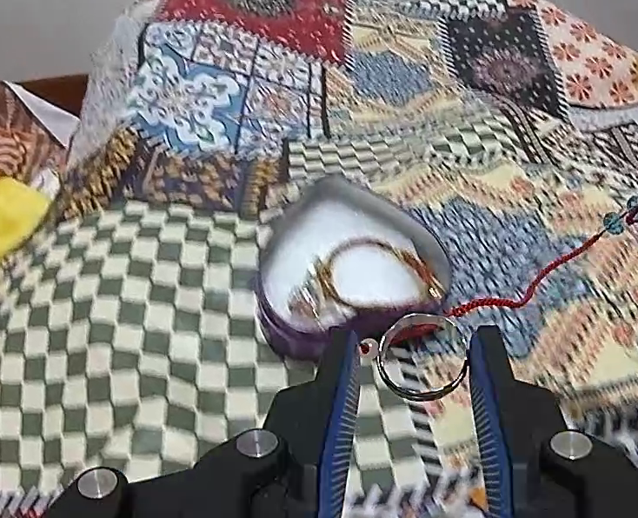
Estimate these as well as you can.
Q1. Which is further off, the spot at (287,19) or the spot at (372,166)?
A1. The spot at (287,19)

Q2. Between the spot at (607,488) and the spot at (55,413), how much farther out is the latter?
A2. About 0.17 metres

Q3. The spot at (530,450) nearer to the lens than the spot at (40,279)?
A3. Yes

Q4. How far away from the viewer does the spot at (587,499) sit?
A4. About 0.06 metres

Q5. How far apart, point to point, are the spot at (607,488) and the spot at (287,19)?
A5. About 0.68 metres

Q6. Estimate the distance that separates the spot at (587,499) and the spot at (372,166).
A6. About 0.37 metres

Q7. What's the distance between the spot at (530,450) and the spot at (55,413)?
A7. About 0.23 metres

